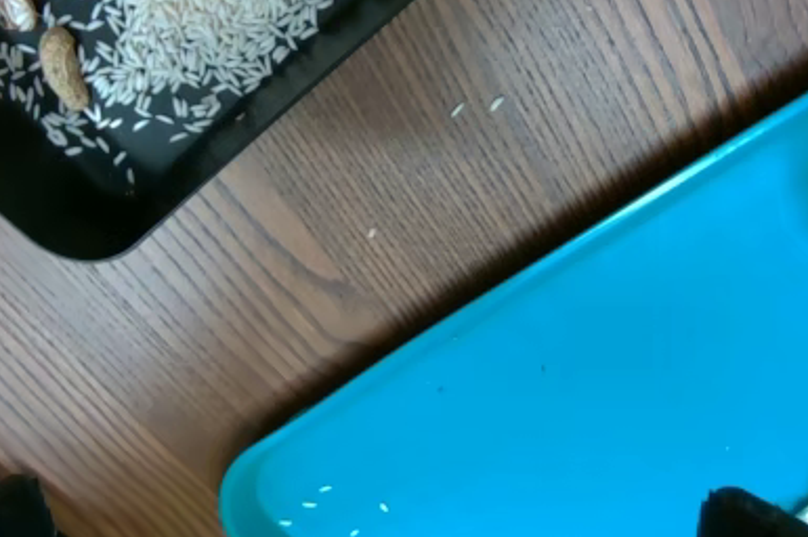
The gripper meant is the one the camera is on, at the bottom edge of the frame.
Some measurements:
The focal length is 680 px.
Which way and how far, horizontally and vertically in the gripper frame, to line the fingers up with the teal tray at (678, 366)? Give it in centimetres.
right: 12.7; down: 8.8
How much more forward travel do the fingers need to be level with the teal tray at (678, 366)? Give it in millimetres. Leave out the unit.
168
